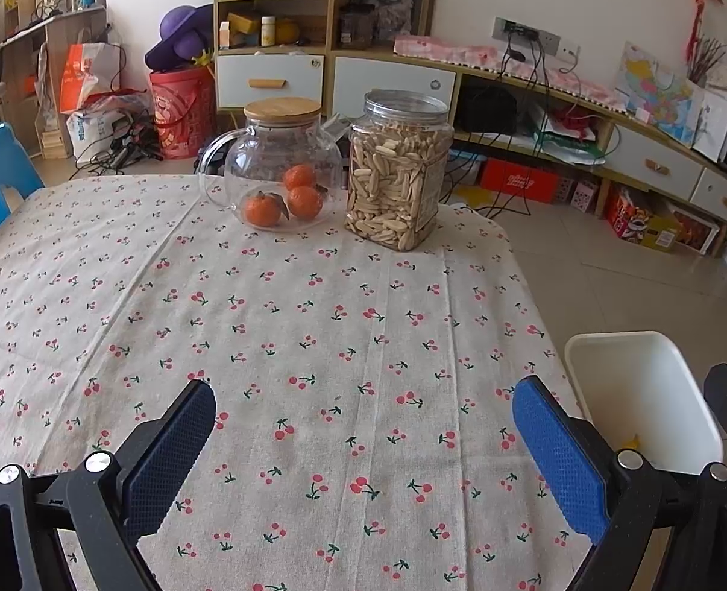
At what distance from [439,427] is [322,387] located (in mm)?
89

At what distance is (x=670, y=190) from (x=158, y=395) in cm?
157.8

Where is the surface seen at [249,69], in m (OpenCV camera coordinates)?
(-0.364, -0.710, 0.980)

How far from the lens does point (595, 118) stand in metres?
0.98

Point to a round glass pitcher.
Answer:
(281, 171)

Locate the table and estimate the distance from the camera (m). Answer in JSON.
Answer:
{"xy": [311, 304], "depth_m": 0.324}

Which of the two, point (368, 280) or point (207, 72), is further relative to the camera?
point (207, 72)

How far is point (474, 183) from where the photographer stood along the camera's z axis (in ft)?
3.98

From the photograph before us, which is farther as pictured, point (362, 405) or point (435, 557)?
point (362, 405)

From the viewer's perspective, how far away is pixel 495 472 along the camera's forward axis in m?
0.22

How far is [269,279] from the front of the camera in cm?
34.2

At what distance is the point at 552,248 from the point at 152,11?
5.952 feet

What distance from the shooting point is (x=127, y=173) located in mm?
1158

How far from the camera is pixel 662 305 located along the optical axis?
2.820 feet

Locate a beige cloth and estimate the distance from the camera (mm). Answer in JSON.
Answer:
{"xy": [263, 340], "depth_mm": 291}

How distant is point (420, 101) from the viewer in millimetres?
332

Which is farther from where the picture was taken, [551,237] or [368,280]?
[551,237]

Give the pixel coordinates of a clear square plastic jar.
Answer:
[399, 171]

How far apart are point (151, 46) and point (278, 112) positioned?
146.7 centimetres

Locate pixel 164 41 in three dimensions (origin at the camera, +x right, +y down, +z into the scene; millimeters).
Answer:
(-690, -865, 923)

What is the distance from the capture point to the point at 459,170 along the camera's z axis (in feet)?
3.87
